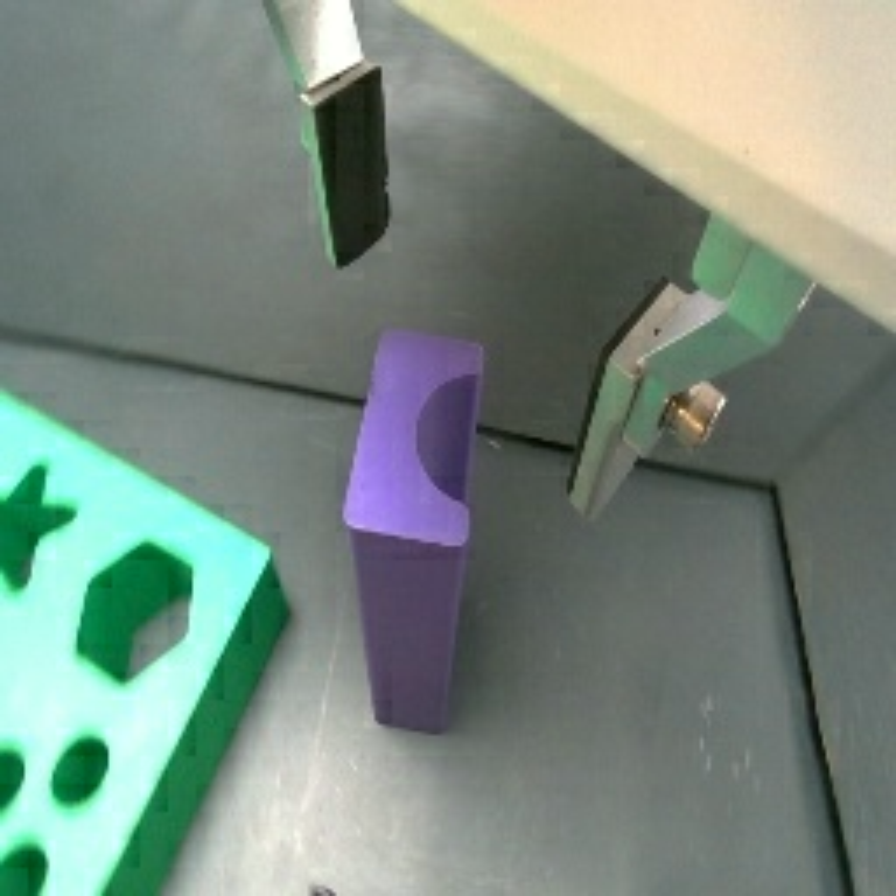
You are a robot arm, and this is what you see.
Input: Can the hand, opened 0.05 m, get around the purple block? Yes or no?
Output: yes
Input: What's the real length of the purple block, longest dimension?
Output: I'd put the purple block at 0.152 m.
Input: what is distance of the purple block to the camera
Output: That's 0.154 m.
